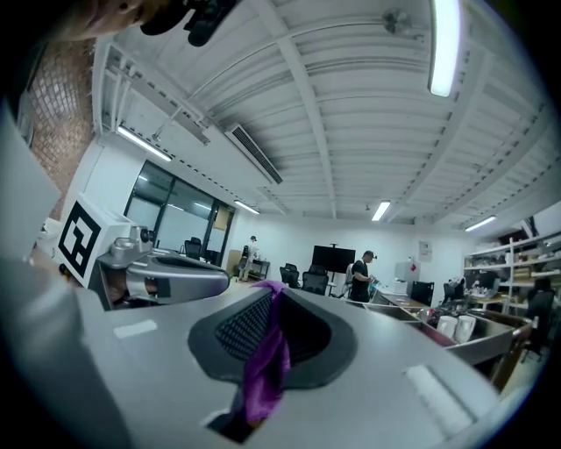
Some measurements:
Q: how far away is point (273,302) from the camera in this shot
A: 9.5cm
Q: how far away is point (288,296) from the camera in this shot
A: 9.2cm
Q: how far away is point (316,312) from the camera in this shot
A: 6.7cm
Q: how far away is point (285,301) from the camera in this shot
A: 9.5cm
